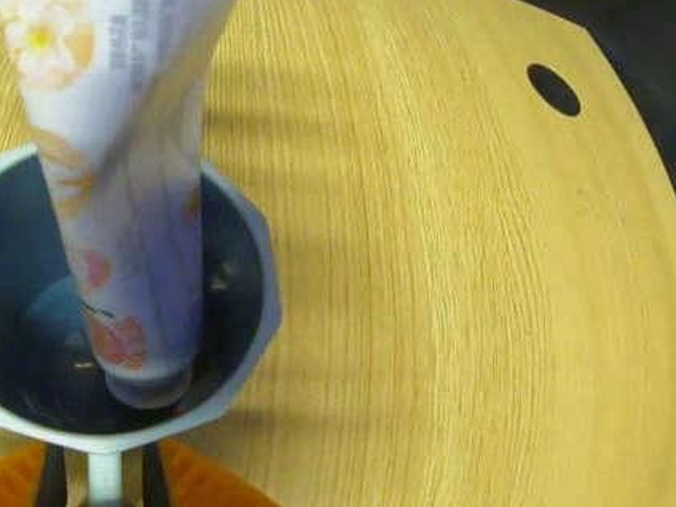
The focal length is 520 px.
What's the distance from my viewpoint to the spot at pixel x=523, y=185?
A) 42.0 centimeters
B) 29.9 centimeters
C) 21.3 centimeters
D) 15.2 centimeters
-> B
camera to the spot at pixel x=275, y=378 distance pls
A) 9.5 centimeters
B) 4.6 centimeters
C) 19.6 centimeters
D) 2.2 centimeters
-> C
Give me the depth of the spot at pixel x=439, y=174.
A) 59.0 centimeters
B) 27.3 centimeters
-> B
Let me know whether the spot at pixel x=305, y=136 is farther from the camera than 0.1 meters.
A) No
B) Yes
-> B
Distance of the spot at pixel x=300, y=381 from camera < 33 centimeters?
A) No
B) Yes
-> B
